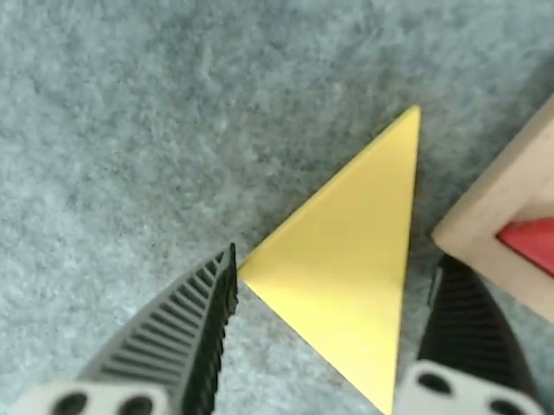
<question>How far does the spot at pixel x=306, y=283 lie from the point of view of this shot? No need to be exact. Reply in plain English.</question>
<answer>About 13 centimetres.</answer>
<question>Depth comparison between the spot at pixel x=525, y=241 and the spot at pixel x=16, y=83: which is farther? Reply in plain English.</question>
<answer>My answer is the spot at pixel x=16, y=83.</answer>
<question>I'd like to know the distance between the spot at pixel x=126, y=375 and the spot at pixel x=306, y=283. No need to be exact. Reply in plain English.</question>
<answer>~7 centimetres</answer>
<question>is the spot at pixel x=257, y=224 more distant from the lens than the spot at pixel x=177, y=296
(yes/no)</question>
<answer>yes</answer>
